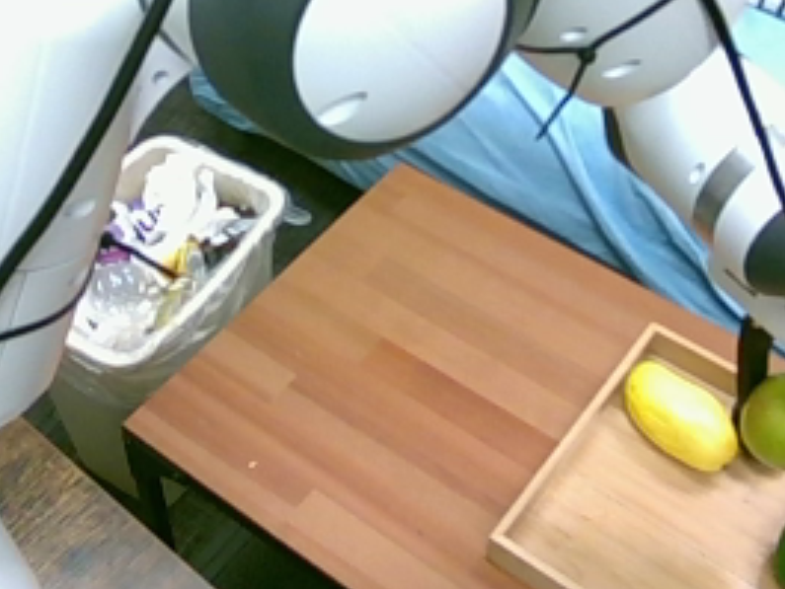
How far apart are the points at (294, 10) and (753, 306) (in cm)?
60.6
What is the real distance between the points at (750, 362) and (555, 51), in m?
0.484
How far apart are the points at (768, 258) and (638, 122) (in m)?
0.115
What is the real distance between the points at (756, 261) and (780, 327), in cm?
20.3
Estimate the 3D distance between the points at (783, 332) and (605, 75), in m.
0.412
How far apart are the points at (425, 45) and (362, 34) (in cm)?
2.1
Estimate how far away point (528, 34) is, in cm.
47.1
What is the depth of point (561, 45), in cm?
47.3
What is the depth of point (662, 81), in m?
0.487
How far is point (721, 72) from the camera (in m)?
0.680
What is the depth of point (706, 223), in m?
0.658
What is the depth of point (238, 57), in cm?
34.2
